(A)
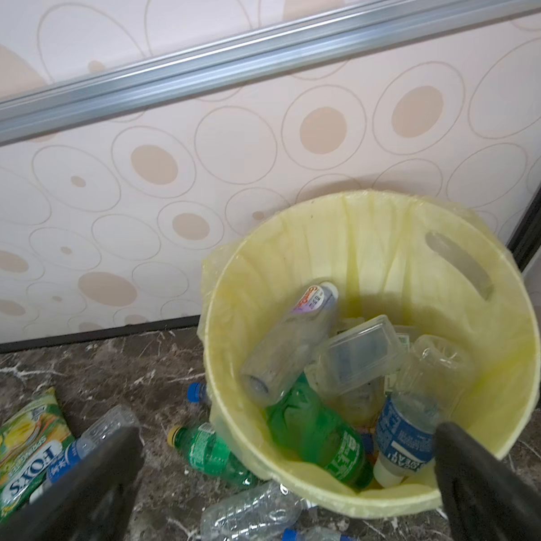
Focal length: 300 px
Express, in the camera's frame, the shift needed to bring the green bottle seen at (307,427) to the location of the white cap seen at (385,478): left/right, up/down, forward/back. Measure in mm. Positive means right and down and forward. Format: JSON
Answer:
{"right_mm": 89, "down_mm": 68, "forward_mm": 30}
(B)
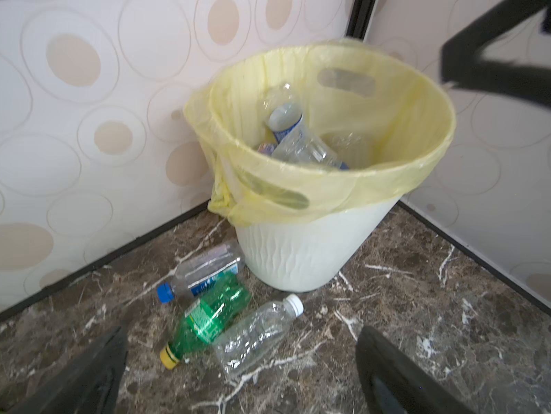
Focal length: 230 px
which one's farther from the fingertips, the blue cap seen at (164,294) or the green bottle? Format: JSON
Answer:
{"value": "blue cap"}
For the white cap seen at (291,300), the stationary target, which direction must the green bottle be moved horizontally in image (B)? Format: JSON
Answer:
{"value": "right"}
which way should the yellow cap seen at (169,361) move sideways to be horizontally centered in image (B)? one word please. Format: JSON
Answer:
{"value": "right"}
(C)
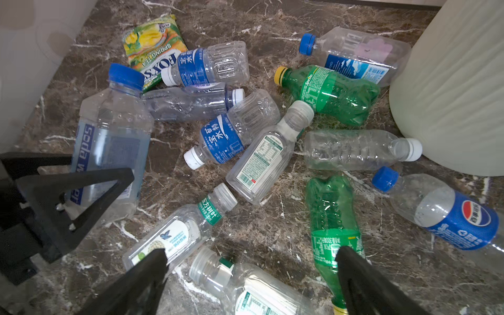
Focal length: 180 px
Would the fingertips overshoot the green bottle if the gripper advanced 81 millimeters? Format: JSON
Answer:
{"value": false}
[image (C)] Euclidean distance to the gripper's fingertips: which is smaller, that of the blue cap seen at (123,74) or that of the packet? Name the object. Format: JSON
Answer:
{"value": "blue cap"}
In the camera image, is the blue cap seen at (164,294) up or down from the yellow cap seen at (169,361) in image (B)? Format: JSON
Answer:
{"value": "up"}
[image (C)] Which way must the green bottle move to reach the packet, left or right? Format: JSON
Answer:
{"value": "left"}
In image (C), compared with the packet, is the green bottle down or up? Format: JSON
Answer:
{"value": "down"}
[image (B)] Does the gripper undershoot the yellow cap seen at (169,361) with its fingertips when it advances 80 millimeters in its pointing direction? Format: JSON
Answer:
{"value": true}
